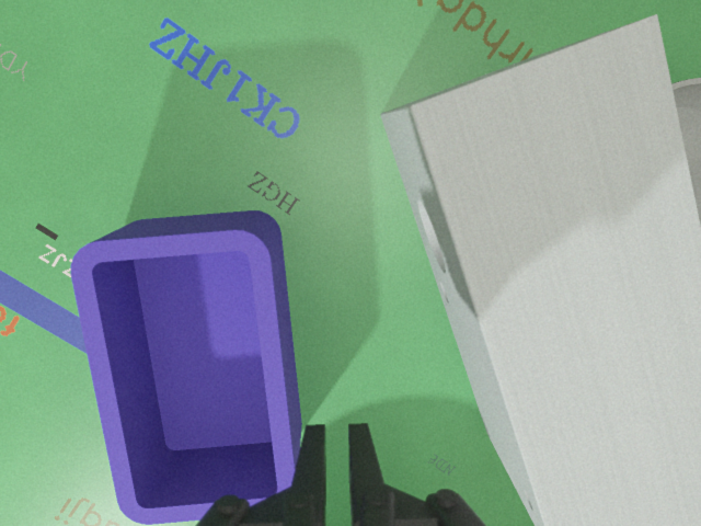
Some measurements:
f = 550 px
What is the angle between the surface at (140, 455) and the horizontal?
~90°

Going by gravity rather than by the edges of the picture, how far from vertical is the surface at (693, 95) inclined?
~41°

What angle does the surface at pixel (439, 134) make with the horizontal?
~0°

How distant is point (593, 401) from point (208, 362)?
~6 inches

